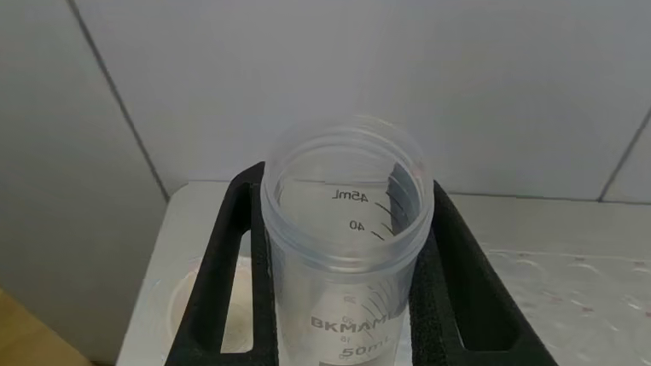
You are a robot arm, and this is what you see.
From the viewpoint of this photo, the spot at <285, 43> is 38.8 cm away.
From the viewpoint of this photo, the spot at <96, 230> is 68.5 cm away.
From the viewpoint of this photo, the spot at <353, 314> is 10.9 cm away.
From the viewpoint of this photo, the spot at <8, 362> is 124.0 cm away.
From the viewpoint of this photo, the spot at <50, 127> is 51.8 cm away.
